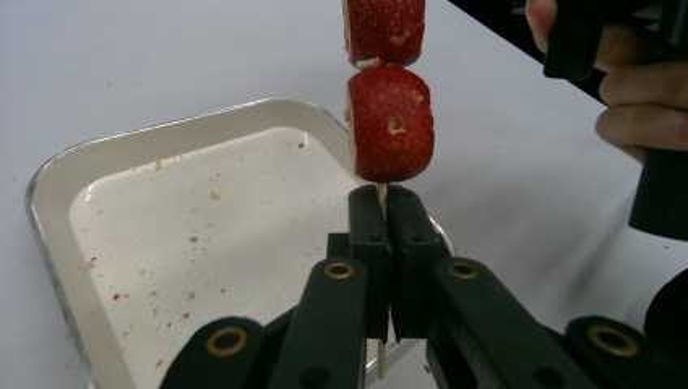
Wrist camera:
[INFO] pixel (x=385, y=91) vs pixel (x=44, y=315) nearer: Pixel (x=385, y=91)
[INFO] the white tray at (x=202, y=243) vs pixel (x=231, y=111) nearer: The white tray at (x=202, y=243)
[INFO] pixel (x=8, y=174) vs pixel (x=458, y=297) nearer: Pixel (x=458, y=297)
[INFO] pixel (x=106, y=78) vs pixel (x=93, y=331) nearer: Pixel (x=93, y=331)
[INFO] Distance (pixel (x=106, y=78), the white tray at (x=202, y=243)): 5 in
